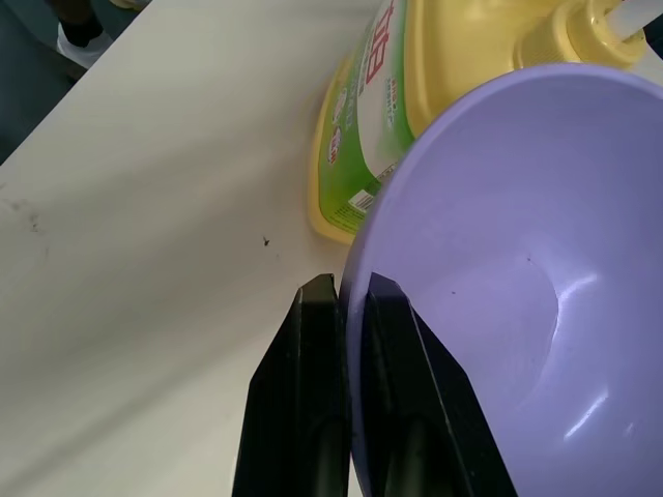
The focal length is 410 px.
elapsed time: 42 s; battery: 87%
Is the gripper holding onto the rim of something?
Yes, its black jaws are closed around a rim.
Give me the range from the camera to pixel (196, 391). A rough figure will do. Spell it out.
two hundred thirty-three millimetres
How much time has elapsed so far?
42 seconds have elapsed.
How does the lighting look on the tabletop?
Fairly dim, with soft shadows.
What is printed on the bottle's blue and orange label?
The label is actually green and white, with red lettering.
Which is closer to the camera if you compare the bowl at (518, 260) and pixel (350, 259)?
pixel (350, 259)
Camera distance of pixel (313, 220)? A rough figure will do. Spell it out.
two hundred seventy-four millimetres
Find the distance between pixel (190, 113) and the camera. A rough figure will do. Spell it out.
two hundred seventy-two millimetres
